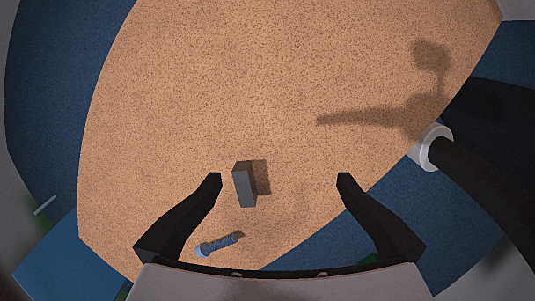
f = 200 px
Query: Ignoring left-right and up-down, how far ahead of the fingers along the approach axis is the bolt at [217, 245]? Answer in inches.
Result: Counting only the direction the gripper points, the bolt at [217, 245] is ahead of the jaw tips by 5.0 in.
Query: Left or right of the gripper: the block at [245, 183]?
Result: To grasp the block at [245, 183], the jaws have to slide left.
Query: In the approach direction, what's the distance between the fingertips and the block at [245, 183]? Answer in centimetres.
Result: The approach depth from the fingertips to the block at [245, 183] is about 11.4 cm.
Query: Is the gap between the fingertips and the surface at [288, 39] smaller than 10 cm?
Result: No.
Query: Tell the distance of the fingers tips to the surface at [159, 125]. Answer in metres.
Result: Straight-line range from the fingertips to the surface at [159, 125]: 0.254 m.
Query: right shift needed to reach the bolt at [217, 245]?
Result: No.
